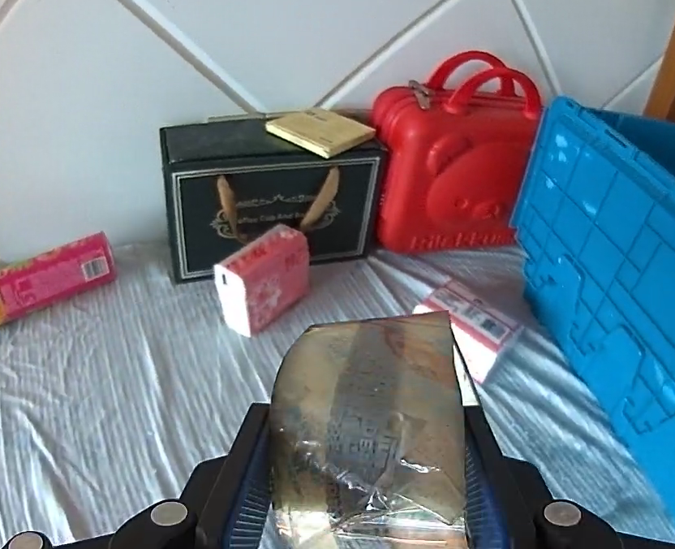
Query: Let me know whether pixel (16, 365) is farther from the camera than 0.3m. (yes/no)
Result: yes
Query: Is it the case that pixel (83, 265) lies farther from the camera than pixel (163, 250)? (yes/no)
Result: no
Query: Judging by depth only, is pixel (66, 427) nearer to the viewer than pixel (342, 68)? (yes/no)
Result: yes
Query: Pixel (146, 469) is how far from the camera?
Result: Roughly 0.453m.
